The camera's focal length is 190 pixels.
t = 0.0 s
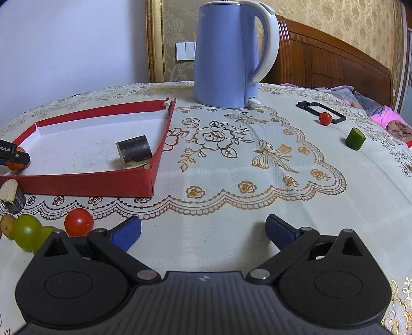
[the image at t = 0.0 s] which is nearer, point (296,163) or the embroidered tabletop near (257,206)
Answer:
the embroidered tabletop near (257,206)
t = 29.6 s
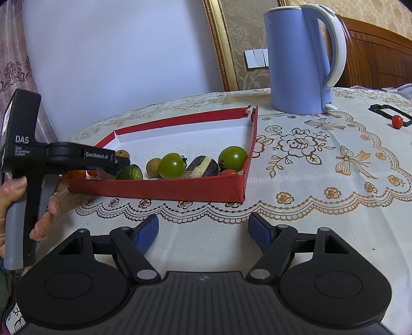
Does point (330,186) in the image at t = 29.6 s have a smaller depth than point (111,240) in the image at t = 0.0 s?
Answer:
no
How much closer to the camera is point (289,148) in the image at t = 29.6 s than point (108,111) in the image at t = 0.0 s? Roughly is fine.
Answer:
0.05 m
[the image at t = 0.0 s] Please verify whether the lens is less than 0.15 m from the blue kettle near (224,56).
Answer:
no
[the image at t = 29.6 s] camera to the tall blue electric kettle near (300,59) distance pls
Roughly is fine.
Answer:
0.28 m
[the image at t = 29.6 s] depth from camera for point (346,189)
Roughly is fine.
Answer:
0.16 m
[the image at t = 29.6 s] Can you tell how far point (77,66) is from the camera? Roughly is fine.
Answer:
0.84 m
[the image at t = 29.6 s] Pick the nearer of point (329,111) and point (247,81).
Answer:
point (329,111)
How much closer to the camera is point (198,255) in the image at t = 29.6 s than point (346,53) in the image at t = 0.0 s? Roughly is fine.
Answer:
0.75 m
